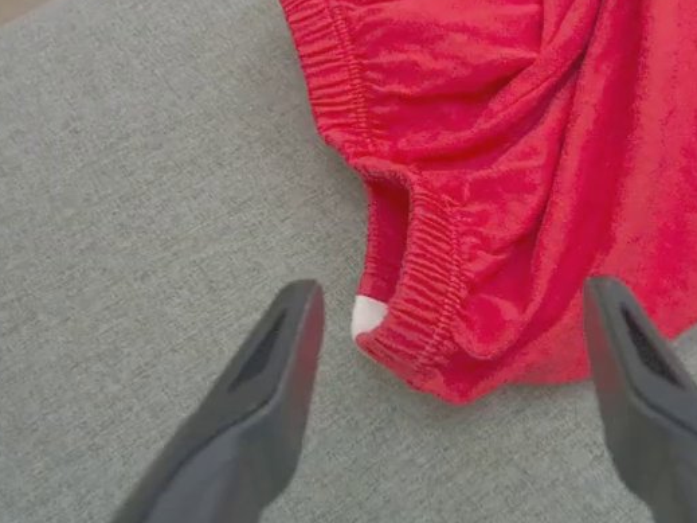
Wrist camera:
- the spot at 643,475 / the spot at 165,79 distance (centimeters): 23.5
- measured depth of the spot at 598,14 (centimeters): 20.9
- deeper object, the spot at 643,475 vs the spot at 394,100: spot at 394,100
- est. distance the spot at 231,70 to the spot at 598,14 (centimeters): 13.7
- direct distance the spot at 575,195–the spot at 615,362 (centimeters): 10.9
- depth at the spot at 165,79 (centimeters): 26.4
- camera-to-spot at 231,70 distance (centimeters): 26.0
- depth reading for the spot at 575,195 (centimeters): 18.5
